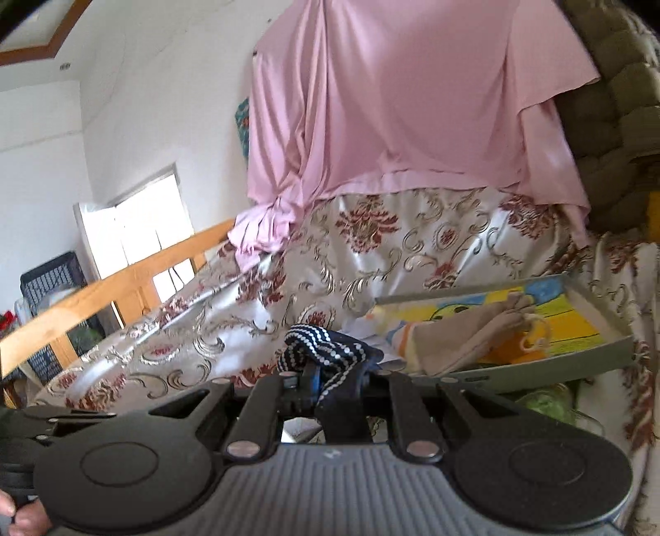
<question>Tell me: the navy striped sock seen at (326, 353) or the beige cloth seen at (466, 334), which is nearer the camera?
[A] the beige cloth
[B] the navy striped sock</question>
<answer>[B]</answer>
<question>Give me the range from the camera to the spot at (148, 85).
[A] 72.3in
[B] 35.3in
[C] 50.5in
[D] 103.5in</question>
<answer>[C]</answer>
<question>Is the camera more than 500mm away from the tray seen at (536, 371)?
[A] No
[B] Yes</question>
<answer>[A]</answer>
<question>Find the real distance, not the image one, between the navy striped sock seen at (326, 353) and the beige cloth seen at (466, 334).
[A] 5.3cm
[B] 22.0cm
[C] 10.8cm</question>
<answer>[B]</answer>
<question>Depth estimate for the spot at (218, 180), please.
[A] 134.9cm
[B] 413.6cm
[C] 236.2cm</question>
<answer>[A]</answer>
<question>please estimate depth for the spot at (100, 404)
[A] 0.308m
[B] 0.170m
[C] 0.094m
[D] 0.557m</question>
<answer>[A]</answer>
